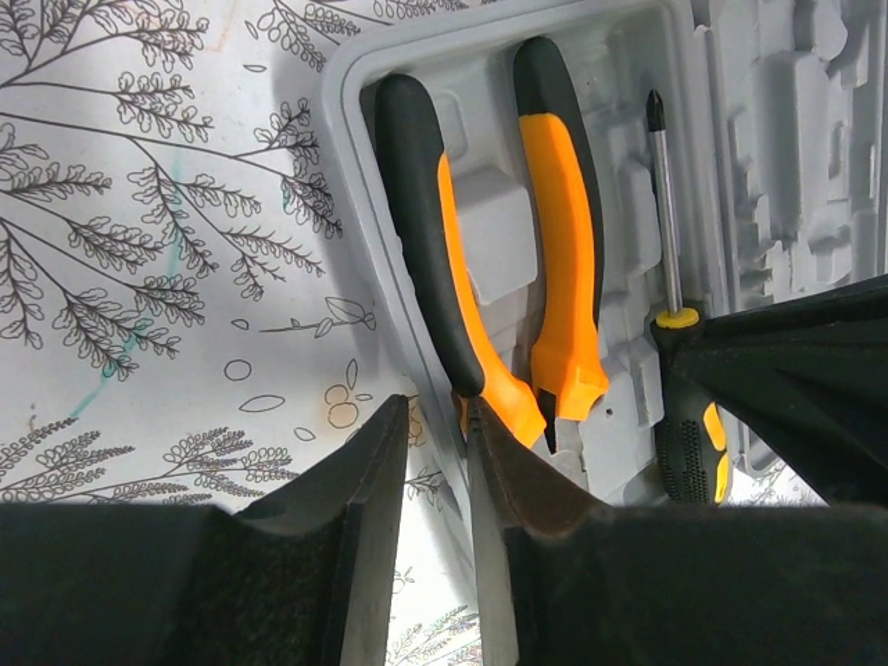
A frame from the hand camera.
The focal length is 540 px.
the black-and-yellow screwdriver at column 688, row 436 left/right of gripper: Right.
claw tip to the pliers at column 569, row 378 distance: 4.1 centimetres.
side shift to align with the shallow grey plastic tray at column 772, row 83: 12.8 centimetres to the right.
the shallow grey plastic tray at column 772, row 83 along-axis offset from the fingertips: 12.3 centimetres.
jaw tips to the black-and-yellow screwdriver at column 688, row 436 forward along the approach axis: 1.6 centimetres.
